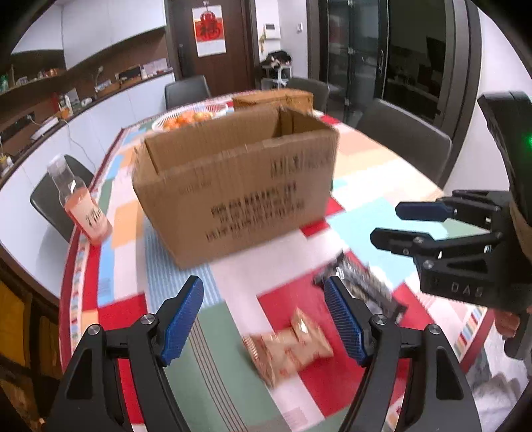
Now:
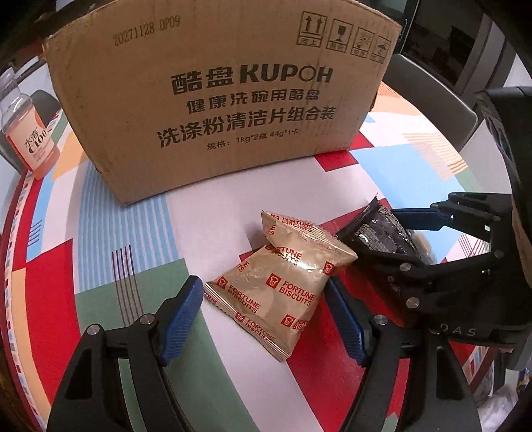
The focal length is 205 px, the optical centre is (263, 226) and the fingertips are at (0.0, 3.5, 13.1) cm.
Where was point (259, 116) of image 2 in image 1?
[258, 218]
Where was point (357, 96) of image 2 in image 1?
[316, 190]
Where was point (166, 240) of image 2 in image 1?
[213, 289]
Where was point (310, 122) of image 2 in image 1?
[290, 213]
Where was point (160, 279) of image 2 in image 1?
[212, 312]
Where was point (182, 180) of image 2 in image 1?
[219, 254]
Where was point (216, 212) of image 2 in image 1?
[241, 271]
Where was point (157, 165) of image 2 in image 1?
[205, 249]
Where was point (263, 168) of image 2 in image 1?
[267, 242]
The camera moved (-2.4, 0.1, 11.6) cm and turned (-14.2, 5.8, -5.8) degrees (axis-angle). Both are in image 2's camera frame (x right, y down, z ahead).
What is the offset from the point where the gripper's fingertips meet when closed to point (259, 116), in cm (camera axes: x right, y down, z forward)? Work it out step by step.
In image 1: (258, 218)
Lens distortion: too large to triangulate
Estimated depth ≈ 12.4 cm
Right of the camera ≈ -0.3 cm
Down from the camera ≈ -7.4 cm
From the fingertips = (right, down, depth) − fingertips = (-0.3, -7.4, 12.4) − (0.0, 3.5, 13.1) = (-0.3, -10.9, -0.7) cm
If I closed now, would that point be between the fingertips? no
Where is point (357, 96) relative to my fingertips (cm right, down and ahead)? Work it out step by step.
In image 1: (316, 190)
Lens distortion: too large to triangulate
Estimated depth ≈ 13.0 cm
Right of the camera ≈ 7.7 cm
Down from the camera ≈ -10.7 cm
From the fingertips = (right, down, depth) − fingertips = (7.7, -10.7, 13.0) − (0.0, 3.5, 13.1) = (7.7, -14.2, -0.1) cm
If I closed now, would that point be between the fingertips? no
